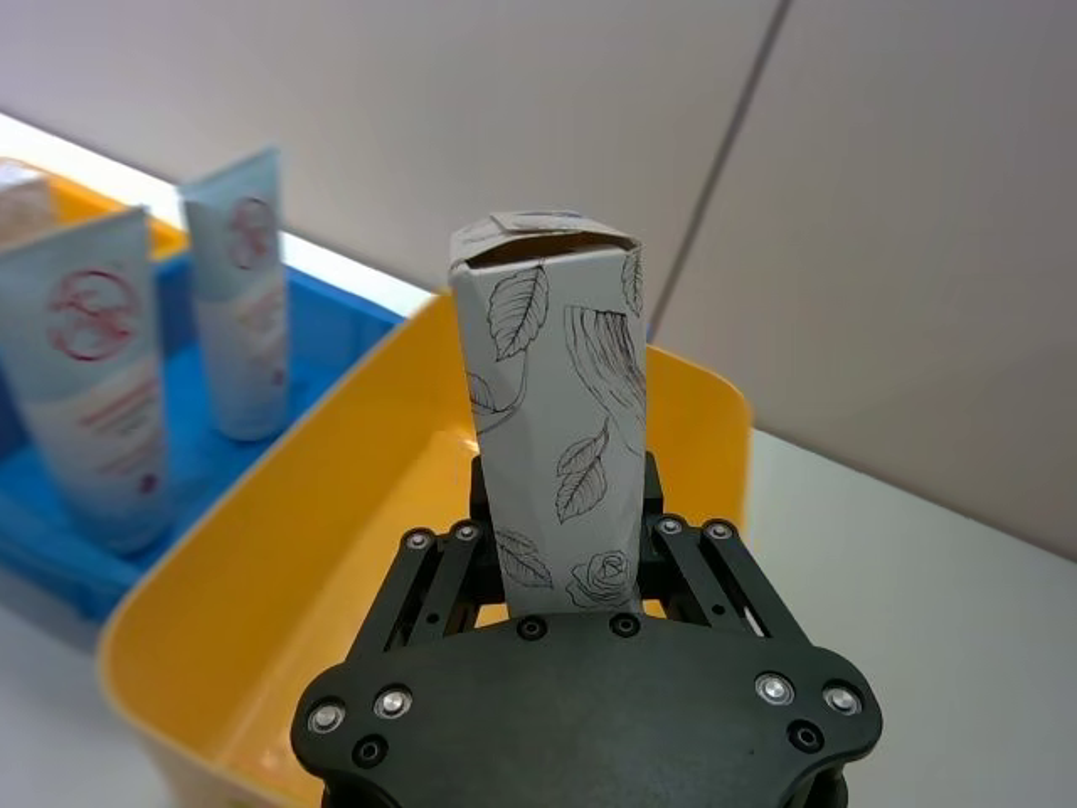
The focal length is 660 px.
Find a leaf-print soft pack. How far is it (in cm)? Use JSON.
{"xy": [547, 285], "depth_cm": 11.0}
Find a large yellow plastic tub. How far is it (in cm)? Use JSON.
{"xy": [256, 605], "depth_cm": 27.6}
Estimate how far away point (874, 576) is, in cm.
47.1
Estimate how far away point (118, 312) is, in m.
0.278
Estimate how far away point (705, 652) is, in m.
0.112
